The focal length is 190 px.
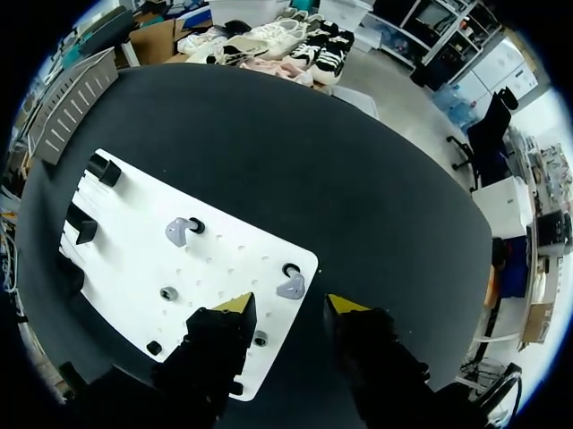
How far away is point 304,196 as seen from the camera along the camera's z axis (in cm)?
16.5

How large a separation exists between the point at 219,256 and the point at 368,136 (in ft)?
0.665

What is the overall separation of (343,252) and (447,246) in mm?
164

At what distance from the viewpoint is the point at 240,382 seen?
0.116m

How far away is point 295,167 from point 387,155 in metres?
0.116

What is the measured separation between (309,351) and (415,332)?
0.133 metres

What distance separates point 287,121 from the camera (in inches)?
7.00

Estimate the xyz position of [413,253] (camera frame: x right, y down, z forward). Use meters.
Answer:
(0.135, 0.032, 0.174)

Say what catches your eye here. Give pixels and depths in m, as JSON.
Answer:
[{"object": "earbud", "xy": [291, 286], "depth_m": 0.111}]

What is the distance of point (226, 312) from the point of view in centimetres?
9.7

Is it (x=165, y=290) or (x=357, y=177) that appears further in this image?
(x=357, y=177)

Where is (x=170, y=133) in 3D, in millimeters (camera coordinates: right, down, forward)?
(-129, -98, 156)

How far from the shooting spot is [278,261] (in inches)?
5.67

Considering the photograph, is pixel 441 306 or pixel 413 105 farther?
pixel 413 105

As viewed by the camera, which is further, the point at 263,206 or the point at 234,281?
the point at 263,206

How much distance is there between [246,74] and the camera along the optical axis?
0.186 metres

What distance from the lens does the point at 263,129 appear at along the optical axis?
0.563ft

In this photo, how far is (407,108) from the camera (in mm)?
1342
